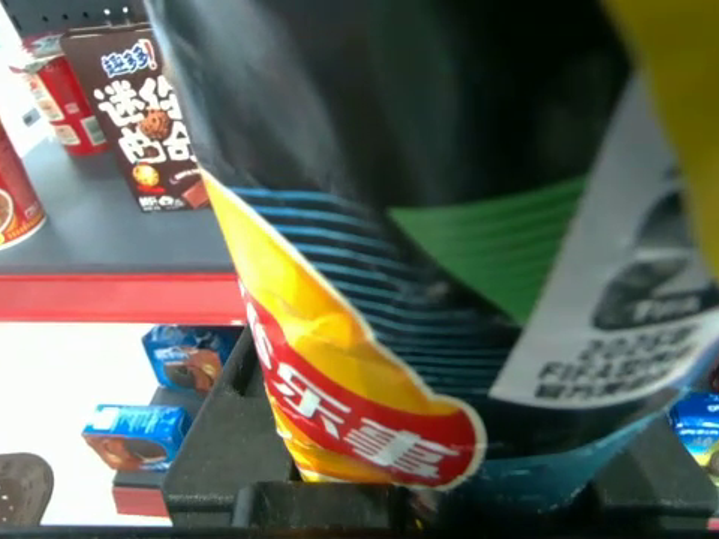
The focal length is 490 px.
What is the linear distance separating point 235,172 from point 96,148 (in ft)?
1.790

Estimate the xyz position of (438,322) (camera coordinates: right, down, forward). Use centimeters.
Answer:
(0.7, 0.5, 4.4)

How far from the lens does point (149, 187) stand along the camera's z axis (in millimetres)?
410

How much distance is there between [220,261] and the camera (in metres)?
0.368

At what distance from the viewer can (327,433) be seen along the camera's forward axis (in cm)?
6.0

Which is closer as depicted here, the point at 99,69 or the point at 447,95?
the point at 447,95

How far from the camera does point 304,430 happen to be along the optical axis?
0.062m

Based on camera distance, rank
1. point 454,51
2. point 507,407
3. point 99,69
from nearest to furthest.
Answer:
point 454,51 → point 507,407 → point 99,69

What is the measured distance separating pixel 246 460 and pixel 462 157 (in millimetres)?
57

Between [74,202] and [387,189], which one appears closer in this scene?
[387,189]

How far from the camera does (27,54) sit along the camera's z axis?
1.533ft

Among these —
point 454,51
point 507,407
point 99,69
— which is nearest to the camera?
point 454,51

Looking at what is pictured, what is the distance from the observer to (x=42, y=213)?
1.370 feet

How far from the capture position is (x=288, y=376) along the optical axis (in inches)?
2.25

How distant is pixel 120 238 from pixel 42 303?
74mm

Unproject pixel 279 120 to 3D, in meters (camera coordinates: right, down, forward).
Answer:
(-0.006, -0.011, 0.037)

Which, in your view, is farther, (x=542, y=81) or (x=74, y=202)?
(x=74, y=202)

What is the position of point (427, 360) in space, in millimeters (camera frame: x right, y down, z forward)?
(7, 9, 48)

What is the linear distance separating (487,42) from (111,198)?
474 mm

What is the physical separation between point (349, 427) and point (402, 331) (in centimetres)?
1.8

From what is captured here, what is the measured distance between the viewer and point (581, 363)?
0.046 metres

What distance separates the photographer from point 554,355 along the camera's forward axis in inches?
1.80
